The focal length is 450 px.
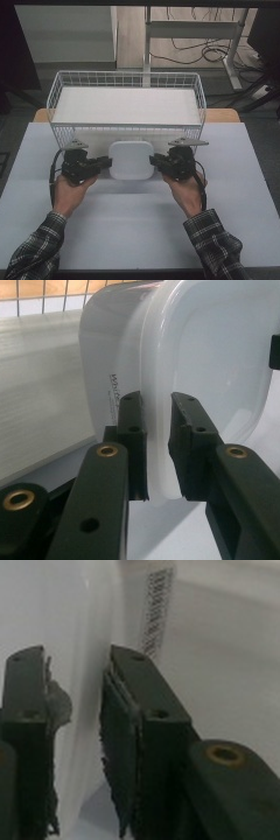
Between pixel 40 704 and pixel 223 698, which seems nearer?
pixel 40 704

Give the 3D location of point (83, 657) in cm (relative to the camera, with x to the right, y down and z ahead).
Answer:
(-1.3, -1.0, 10.1)

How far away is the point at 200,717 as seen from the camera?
0.697ft

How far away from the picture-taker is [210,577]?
265 millimetres

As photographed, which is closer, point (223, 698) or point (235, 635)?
point (223, 698)

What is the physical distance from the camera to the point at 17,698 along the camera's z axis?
7.9 centimetres

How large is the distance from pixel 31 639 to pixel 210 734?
0.371ft

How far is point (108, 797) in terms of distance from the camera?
8.23 inches

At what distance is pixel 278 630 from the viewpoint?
0.24m

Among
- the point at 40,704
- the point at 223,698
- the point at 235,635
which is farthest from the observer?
the point at 235,635

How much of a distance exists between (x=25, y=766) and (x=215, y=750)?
0.100 ft

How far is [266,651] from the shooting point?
0.23 meters

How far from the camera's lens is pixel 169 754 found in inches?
3.09

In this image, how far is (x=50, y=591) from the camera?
10.2cm

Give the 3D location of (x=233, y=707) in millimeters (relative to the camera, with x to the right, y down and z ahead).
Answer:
(40, 3, 215)

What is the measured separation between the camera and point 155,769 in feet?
0.26

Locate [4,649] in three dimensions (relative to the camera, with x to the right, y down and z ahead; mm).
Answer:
(-39, -15, 126)

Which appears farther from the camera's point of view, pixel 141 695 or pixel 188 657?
pixel 188 657

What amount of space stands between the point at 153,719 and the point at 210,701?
14.4 centimetres

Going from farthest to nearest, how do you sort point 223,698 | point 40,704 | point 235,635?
point 235,635 → point 223,698 → point 40,704

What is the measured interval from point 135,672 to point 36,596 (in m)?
0.03

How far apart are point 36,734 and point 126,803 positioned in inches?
0.87

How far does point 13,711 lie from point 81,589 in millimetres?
34
